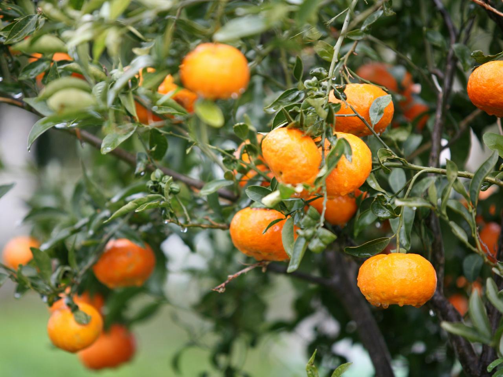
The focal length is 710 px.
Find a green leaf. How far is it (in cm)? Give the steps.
Position in the image: (134, 205)
Opposite edges: (104, 222), (161, 195)
Span in pixels = sqrt((161 - 104)**2 + (222 - 195)**2) = 63 px
Actual span ~ 5.1 cm
Depth = focal length * actual span / span in pixels = 710 * 5.1 / 63 = 57.5 cm
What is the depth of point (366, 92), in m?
0.55
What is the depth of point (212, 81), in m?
0.44
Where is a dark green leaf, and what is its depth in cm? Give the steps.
Position in the image: (481, 177)
Opposite edges: (470, 200), (495, 150)
Span in pixels = sqrt((495 - 470)**2 + (200 - 150)**2) = 56 px
Actual span ~ 4.0 cm
Depth = focal length * actual span / span in pixels = 710 * 4.0 / 56 = 50.7 cm
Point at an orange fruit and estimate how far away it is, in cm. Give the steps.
Position in the image: (397, 280)
Opposite edges: (357, 279), (436, 280)
Span in pixels = sqrt((436 - 357)**2 + (280 - 279)**2) = 79 px
Actual span ~ 5.8 cm
Depth = focal length * actual span / span in pixels = 710 * 5.8 / 79 = 52.1 cm
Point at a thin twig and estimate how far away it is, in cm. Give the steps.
Position in the image: (239, 273)
Opposite edges: (212, 290), (267, 260)
Span in pixels = sqrt((267 - 212)**2 + (290 - 260)**2) = 63 px
Actual span ~ 5.1 cm
Depth = focal length * actual span / span in pixels = 710 * 5.1 / 63 = 57.5 cm
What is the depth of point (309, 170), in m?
0.49
